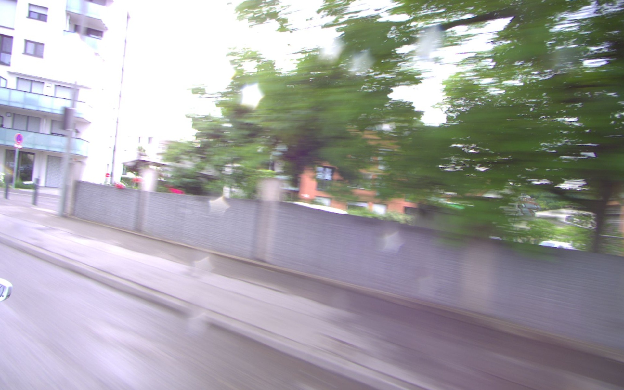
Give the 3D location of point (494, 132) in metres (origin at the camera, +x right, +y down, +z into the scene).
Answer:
(2.09, -0.79, 3.71)

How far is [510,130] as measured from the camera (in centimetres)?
363

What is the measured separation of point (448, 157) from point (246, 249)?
13.8 ft

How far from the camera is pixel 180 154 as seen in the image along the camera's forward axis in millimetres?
8754

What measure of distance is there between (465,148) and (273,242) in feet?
12.7

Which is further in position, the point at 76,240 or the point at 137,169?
the point at 137,169

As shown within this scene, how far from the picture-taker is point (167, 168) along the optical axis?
1005 centimetres

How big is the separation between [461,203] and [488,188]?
38cm

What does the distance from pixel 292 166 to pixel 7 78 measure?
3059 cm

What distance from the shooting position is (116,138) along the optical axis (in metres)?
36.4

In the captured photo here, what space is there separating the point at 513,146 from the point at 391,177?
5.60 feet

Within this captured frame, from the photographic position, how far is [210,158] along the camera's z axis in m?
8.92

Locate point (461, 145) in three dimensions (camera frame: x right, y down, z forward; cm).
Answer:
(195, -74, 422)

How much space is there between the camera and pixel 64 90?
2734cm

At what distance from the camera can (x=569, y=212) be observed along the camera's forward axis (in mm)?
4970

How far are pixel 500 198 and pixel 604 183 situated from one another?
162 centimetres

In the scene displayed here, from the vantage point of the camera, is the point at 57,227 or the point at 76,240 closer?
the point at 76,240

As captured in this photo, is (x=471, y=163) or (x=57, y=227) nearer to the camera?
(x=471, y=163)

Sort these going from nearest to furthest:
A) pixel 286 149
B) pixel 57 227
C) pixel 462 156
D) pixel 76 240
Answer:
pixel 462 156, pixel 76 240, pixel 57 227, pixel 286 149

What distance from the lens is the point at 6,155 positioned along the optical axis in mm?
26267

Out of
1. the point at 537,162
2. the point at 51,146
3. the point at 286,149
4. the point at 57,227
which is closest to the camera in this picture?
the point at 537,162

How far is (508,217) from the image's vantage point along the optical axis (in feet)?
13.8

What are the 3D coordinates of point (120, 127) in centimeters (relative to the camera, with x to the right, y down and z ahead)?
(-2206, -834, 3669)
